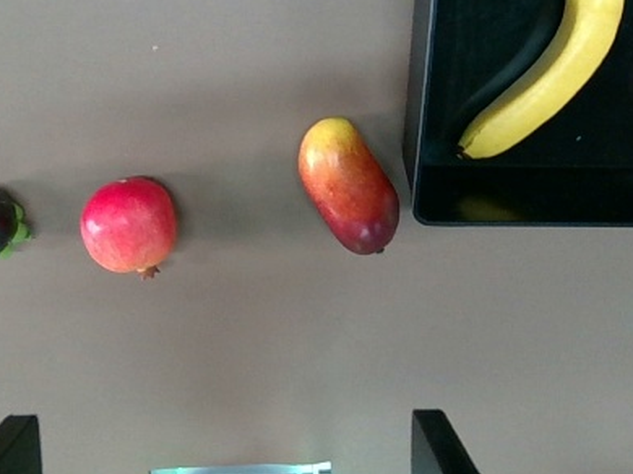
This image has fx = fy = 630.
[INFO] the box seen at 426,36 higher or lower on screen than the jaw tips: higher
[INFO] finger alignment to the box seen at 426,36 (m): 0.112 right, 0.140 up
